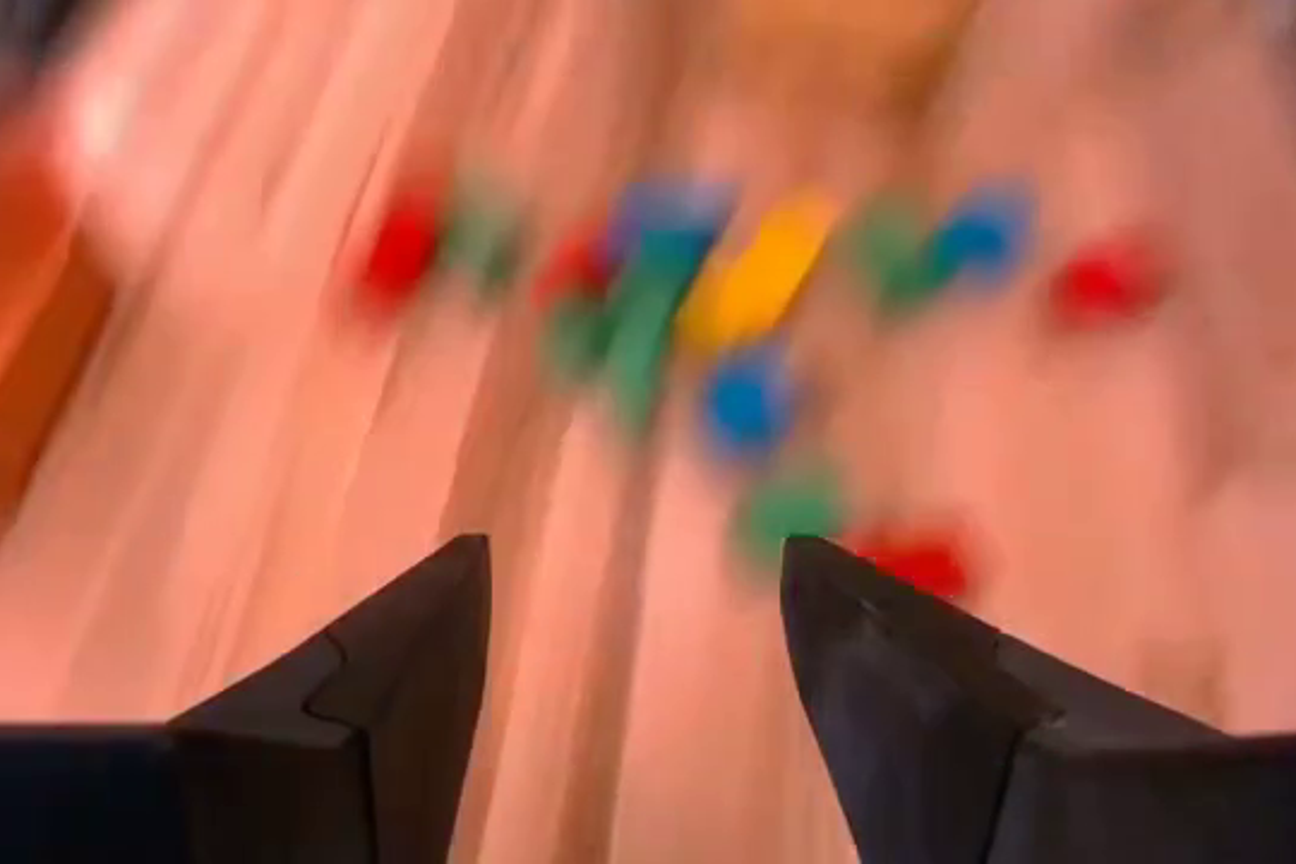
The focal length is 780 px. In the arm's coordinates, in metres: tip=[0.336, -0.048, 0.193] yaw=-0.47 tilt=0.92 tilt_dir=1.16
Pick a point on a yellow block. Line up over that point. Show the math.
Yellow block: pixel (742, 296)
Going straight down, the gripper lands at: (643, 794)
Error right in the picture ≈ 0.054 m
Error up in the picture ≈ 0.201 m
Picture right, in the arm's axes = (cos(yaw), sin(yaw)) = (cos(-0.47), sin(-0.47)) = (0.892, -0.453)
Picture up, in the arm's axes = (-sin(yaw), cos(yaw)) = (0.453, 0.892)
Move = error right × picture right + error up × picture up = 0.054 × (0.892, -0.453) + 0.201 × (0.453, 0.892) = (0.139, 0.155) m
Target = tip + move = (0.336, -0.048) + (0.139, 0.155) = (0.475, 0.107) m
Distance to move = √(0.139² + 0.155²) = 0.208 m
Lined up already (within 0.02 m)? 0.208 ≥ 0.02, so no
